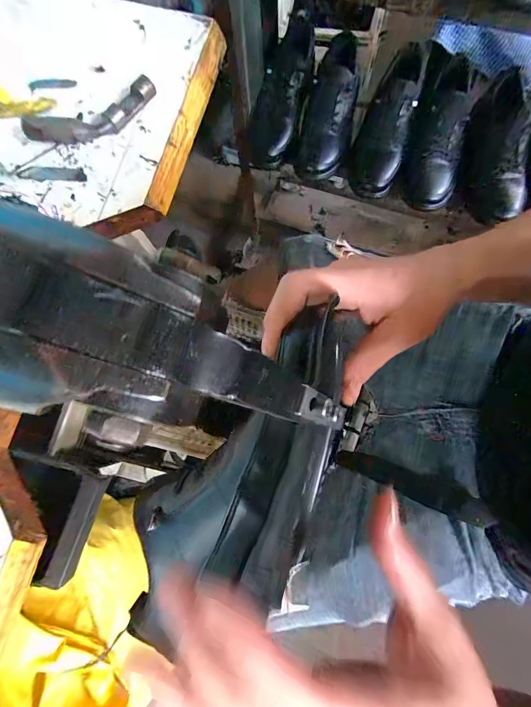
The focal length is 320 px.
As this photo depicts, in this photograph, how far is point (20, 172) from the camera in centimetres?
39.9

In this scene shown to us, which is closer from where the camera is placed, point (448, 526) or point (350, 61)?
point (448, 526)

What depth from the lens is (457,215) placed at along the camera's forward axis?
62.4cm

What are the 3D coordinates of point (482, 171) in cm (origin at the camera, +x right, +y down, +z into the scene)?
(40.8, -34.2, 60.4)

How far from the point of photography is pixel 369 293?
20.4 centimetres

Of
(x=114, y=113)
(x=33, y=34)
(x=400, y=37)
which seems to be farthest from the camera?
(x=400, y=37)

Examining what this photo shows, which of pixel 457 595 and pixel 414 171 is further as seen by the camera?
pixel 414 171

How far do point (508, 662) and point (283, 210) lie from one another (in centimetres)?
126.6

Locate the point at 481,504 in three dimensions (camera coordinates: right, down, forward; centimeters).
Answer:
(25.3, 17.7, 37.6)

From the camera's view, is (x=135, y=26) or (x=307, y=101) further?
(x=307, y=101)

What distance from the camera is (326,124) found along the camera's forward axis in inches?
25.30

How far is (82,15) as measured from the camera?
1.494 feet

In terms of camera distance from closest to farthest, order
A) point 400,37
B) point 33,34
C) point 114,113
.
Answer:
1. point 114,113
2. point 33,34
3. point 400,37

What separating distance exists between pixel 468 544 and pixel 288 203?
113.6cm

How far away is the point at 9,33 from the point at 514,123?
2.646ft

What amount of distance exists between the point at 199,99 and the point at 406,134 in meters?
0.408

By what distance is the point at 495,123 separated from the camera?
1.953ft

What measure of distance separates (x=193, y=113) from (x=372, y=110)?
0.383 m

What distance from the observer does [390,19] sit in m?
0.551

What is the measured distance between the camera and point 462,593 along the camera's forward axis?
402 millimetres

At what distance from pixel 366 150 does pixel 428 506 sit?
64.4 cm

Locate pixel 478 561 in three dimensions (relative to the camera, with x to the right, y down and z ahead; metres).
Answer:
(0.260, 0.254, 0.392)

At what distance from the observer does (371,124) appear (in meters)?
0.625
